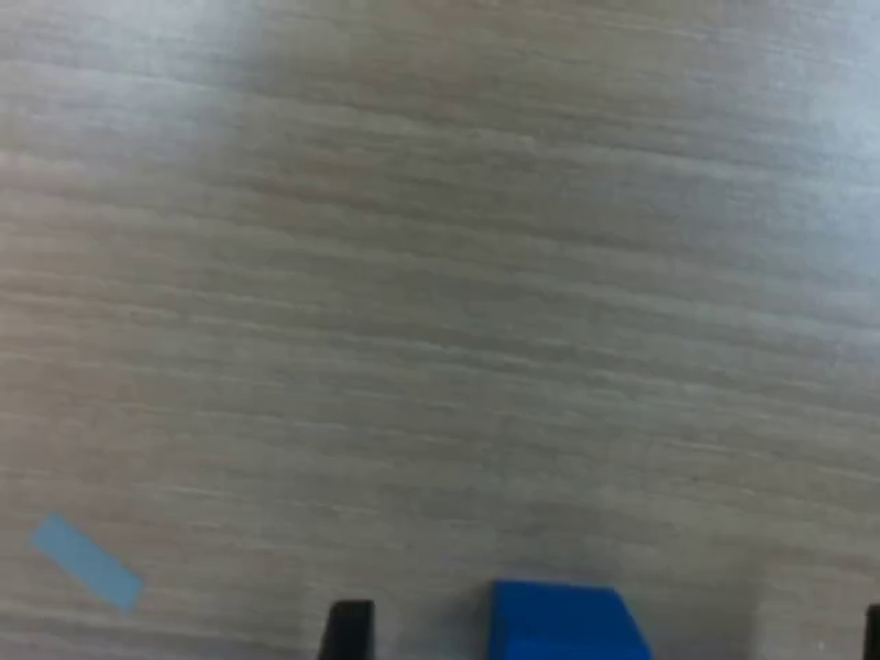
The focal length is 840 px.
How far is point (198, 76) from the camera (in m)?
0.16
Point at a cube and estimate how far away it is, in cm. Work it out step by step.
Pixel: (567, 620)
Opposite edges: (490, 620), (633, 620)
Apparent size = 633 - 490 = 143 px
Real size ≈ 2.7 cm
Distance from the camera = focal length × real size / apparent size = 840 × 2.7 / 143 = 15.9 cm
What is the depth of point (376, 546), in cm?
16.6
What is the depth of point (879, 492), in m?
0.17
